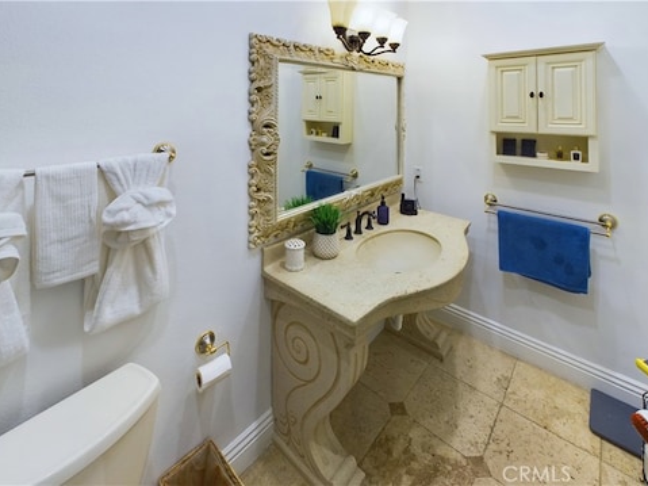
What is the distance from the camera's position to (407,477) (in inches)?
58.0

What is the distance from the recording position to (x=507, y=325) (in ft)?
7.04

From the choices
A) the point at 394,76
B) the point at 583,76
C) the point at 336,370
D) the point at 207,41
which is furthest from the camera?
the point at 394,76

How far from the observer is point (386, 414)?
1.78m

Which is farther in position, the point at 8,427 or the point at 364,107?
the point at 364,107

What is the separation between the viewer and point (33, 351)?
2.85 ft

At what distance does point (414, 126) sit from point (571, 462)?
184cm

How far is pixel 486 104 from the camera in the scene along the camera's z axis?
1919 millimetres

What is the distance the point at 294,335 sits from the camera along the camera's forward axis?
141cm

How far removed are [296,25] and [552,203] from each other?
1.46 m

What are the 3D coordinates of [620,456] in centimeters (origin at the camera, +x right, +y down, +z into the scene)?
(126, 91, 154)

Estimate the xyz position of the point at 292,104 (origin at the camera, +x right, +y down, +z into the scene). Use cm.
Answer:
(-12, -54, 140)

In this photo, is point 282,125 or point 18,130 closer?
point 18,130

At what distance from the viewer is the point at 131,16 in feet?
3.01

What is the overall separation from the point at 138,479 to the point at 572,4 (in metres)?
2.40

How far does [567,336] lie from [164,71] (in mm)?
2196

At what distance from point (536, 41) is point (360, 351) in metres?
1.67

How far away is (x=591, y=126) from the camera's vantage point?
1.55 m

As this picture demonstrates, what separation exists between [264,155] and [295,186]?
25 centimetres

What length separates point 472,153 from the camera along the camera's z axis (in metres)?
2.03

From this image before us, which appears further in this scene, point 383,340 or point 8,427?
point 383,340

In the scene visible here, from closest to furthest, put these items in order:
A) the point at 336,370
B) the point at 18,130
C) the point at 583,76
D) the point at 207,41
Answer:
the point at 18,130 → the point at 207,41 → the point at 336,370 → the point at 583,76

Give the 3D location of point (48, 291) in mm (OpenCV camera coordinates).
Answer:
(-671, 119, 873)
